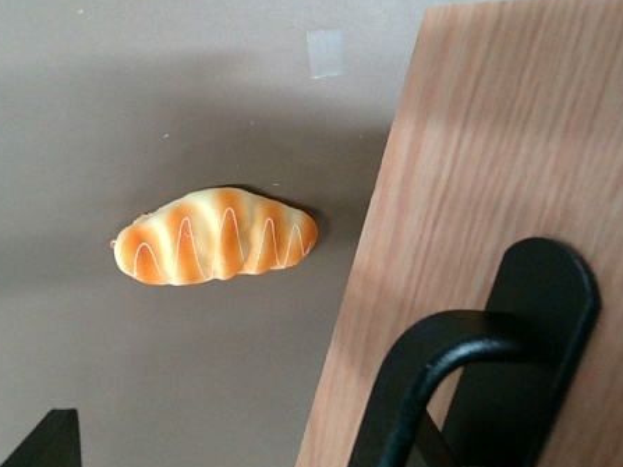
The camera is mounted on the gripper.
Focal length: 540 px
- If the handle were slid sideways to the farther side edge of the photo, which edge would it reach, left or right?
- left
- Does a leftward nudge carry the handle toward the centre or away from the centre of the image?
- toward the centre
